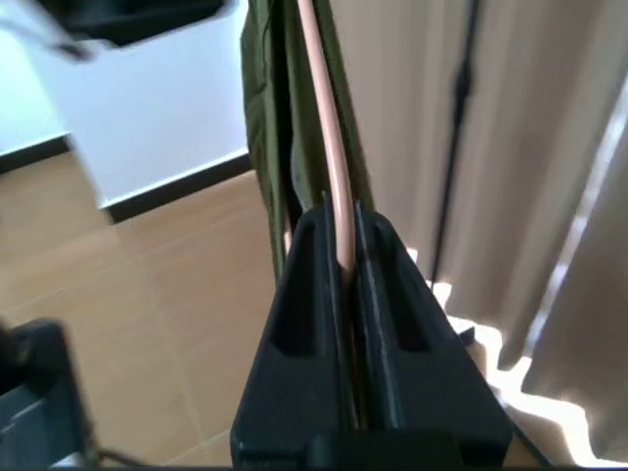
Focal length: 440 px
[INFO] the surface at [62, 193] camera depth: 7 ft
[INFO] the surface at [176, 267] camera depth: 5 ft
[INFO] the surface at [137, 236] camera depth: 6 ft
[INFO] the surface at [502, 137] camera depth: 3 ft
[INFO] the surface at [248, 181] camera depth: 6 ft
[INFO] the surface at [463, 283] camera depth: 4 ft
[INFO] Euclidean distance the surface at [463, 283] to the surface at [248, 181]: 3 ft
